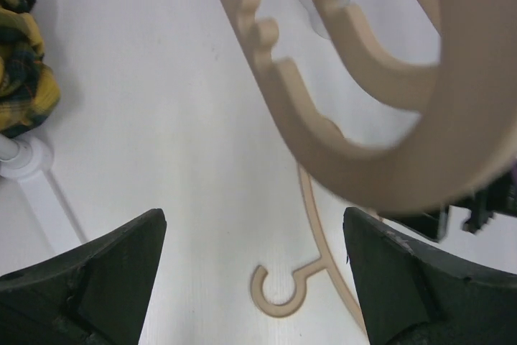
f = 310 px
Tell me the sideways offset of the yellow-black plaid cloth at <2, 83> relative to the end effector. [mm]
left: 251 millimetres

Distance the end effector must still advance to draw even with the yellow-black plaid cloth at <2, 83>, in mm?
185 millimetres

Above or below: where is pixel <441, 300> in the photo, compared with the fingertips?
below

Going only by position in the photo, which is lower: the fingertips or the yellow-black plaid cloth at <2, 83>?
the fingertips

